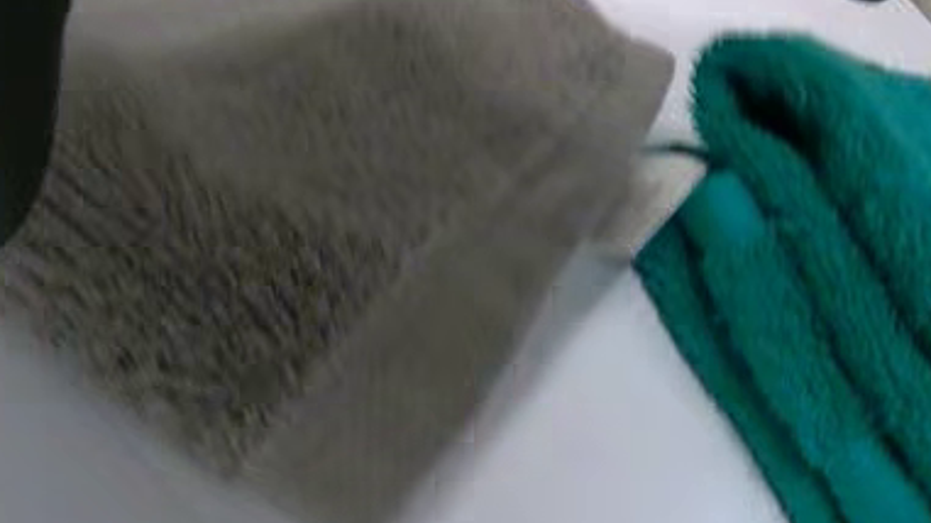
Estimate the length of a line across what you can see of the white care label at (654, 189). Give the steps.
True size ≈ 3.2 cm
Endpoints: (609, 258), (680, 152)
Size in the image = √((680 - 609)² + (258 - 152)²) = 128 px
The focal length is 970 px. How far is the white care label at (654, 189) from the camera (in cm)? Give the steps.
Distance = focal length · true size / size in the image = 970 · 3.2 / 128 = 24.2 cm
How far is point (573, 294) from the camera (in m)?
0.22
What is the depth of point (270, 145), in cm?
18.8
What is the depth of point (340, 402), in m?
0.17
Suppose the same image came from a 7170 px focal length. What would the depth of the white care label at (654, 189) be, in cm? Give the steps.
Distance = focal length · true size / size in the image = 7170 · 3.2 / 128 = 179.2 cm
